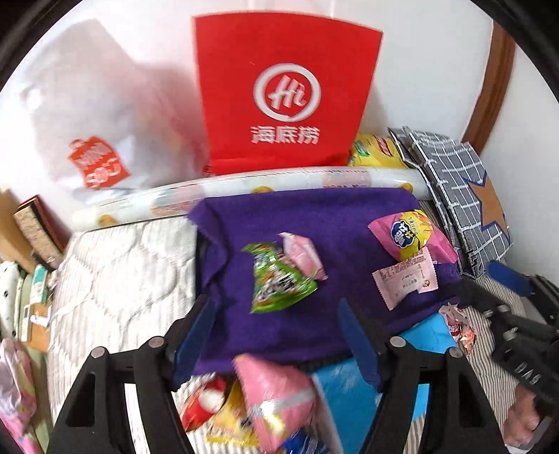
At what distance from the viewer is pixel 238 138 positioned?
0.29 m

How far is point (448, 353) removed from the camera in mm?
58

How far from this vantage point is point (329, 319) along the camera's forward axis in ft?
0.71

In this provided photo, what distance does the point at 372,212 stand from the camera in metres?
0.32

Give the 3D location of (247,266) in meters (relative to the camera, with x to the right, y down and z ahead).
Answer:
(-0.038, 0.046, 0.254)

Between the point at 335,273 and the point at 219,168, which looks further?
the point at 219,168

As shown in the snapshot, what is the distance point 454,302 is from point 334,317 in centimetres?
16.5

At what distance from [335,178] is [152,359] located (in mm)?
299

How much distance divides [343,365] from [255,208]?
21.7cm

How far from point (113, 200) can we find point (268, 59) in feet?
0.94

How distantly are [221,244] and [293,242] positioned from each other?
9.1 centimetres

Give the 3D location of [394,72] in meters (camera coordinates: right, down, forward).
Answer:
(0.231, -0.319, 0.314)

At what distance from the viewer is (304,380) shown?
0.14m

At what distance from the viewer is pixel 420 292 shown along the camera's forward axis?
0.684 ft

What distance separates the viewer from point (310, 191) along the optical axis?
0.30m

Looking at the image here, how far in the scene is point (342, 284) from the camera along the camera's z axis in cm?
24.6

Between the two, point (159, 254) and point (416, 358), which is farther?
point (159, 254)

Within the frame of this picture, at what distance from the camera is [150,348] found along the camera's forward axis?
0.06m

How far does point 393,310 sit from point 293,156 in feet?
0.85

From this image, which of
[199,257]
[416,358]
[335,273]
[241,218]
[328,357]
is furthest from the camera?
[241,218]

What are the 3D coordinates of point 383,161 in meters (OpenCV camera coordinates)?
(0.197, -0.128, 0.369)

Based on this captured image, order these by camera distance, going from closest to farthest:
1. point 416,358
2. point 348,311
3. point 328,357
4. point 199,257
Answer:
1. point 416,358
2. point 348,311
3. point 328,357
4. point 199,257
